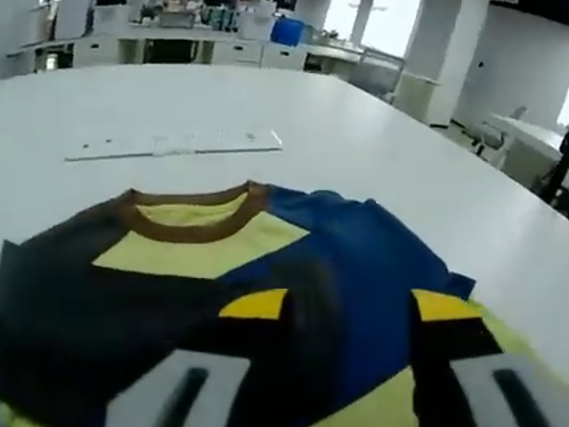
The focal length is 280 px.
I'm checking: pixel (x=126, y=291) further than 0.065 meters from the camera?
a: No
b: Yes
=> b: Yes
I'm checking: pixel (x=235, y=3) further than 10 meters from the camera?
a: Yes
b: No
=> b: No
I'm checking: pixel (x=111, y=132) further than 0.8 meters from the camera?
a: No
b: Yes
=> a: No
I'm checking: pixel (x=161, y=224) further than 0.5 meters from the camera?
a: No
b: Yes
=> a: No
